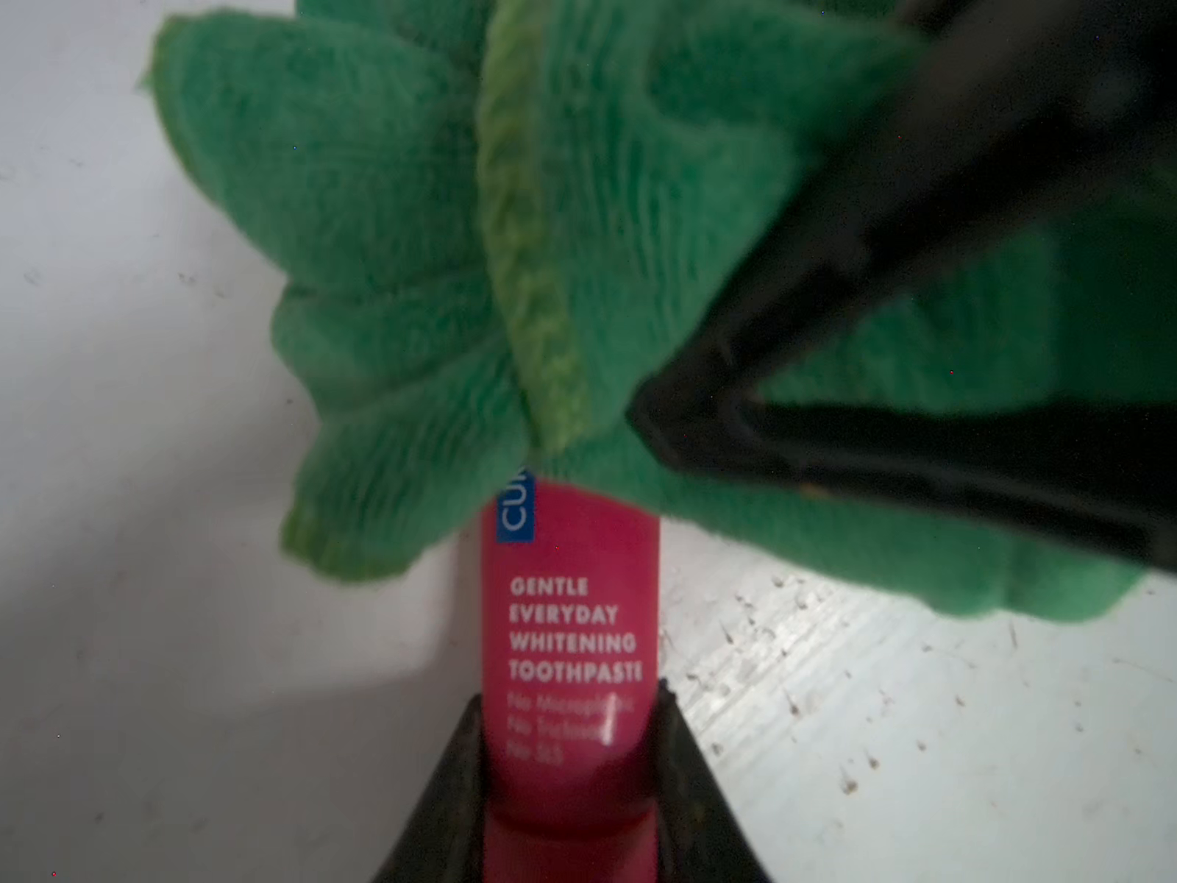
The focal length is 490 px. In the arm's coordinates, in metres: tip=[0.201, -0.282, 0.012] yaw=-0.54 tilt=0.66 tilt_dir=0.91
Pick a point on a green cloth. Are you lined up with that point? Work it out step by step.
Green cloth: at (394, 229)
Spot straight below the gripper: (562, 713)
Gap right in the picture ~ -0.023 m
Gap up in the picture ~ 0.063 m
Picture right, in the arm's axes = (cos(yaw), sin(yaw)) = (cos(-0.54), sin(-0.54)) = (0.858, -0.514)
Picture up, in the arm's axes = (-sin(yaw), cos(yaw)) = (0.514, 0.858)
Move = gap right * picture right + gap up * picture up = -0.023 * (0.858, -0.514) + 0.063 * (0.514, 0.858) = (0.013, 0.066) m
New position = tip + move = (0.201, -0.282) + (0.013, 0.066) = (0.214, -0.216) m
Distance to move = sqrt(0.013**2 + 0.066**2) = 0.067 m
Lined up (within 0.02 m)? 0.067 >= 0.02, so no
